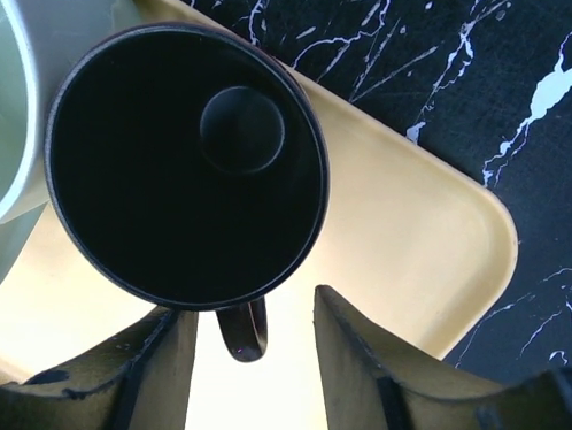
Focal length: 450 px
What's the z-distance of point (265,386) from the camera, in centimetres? 22.2 cm
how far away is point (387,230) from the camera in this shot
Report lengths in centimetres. 19.2 cm
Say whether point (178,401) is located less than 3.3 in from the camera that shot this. No
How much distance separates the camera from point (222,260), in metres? 0.124 m
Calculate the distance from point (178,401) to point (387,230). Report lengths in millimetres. 114 mm
